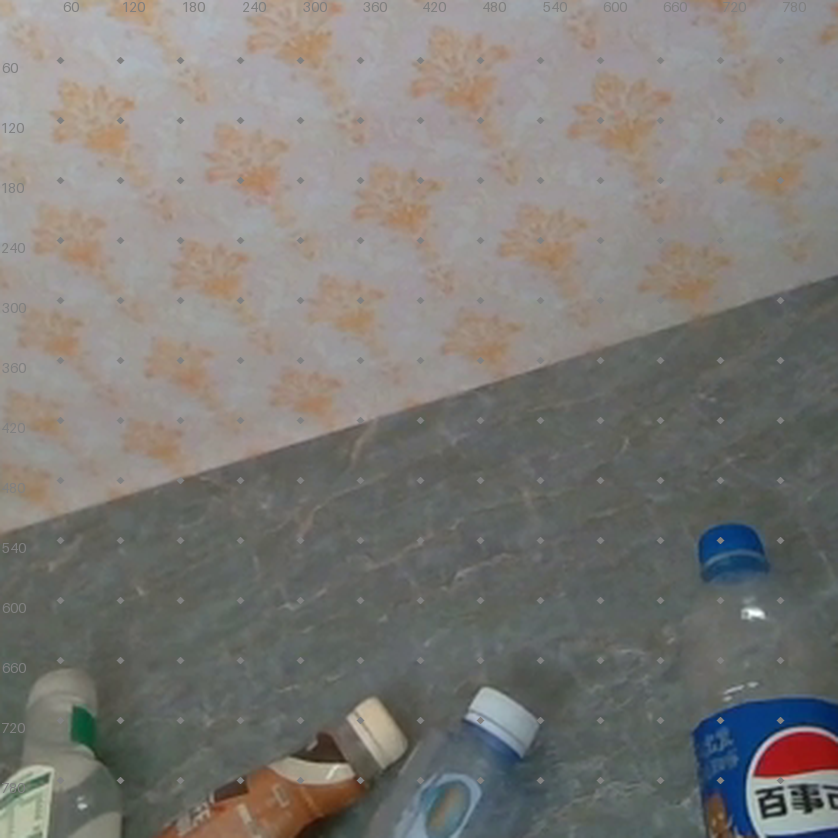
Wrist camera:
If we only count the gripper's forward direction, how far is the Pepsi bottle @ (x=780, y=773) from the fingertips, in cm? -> 15.7 cm
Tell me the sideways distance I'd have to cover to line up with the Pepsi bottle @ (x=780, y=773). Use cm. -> 12.7 cm to the right
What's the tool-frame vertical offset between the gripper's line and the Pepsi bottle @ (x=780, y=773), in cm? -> 23.6 cm down
